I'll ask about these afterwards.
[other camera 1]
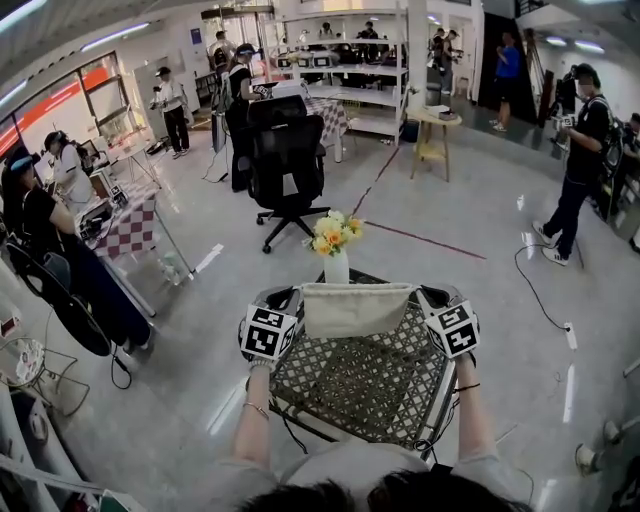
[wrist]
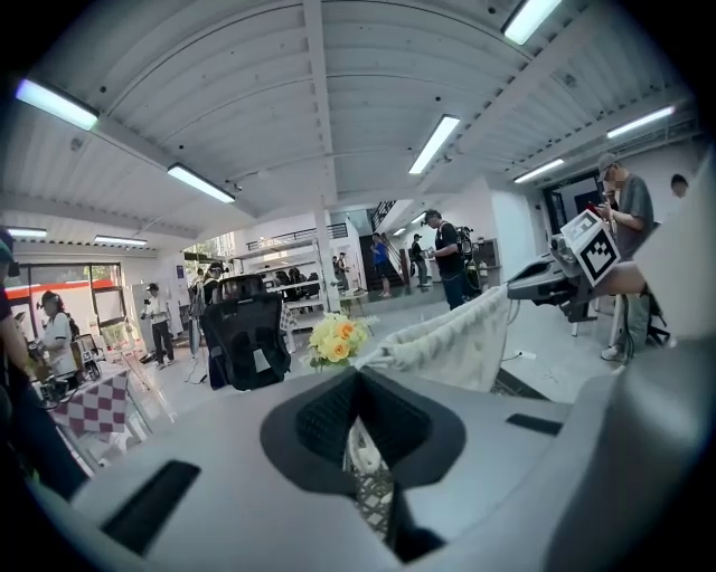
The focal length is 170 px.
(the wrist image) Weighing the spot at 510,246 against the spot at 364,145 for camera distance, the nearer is the spot at 364,145.
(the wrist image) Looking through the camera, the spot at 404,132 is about 1.84 meters away.
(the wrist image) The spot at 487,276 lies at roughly 3.28 meters from the camera.
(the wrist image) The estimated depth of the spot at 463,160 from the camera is 2.48 meters.
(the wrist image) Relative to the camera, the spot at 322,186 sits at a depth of 3.06 meters.
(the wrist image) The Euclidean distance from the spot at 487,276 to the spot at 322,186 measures 4.06 meters.
